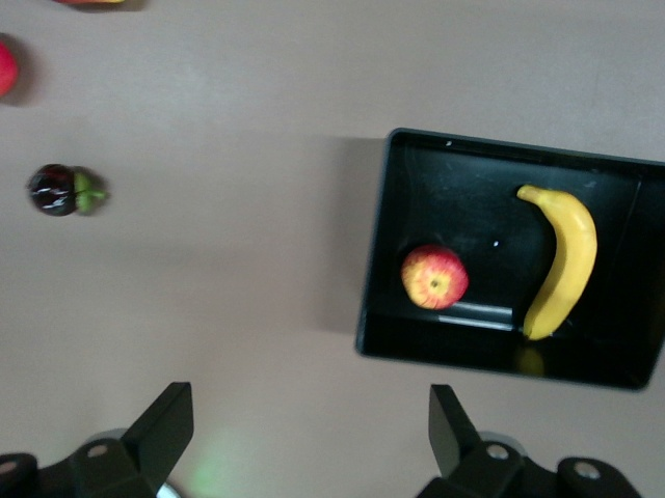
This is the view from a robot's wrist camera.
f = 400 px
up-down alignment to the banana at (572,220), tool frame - 7.4 centimeters up.
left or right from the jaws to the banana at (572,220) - Right.
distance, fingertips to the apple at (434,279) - 30.7 centimeters.
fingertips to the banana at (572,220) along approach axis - 29.4 centimeters.
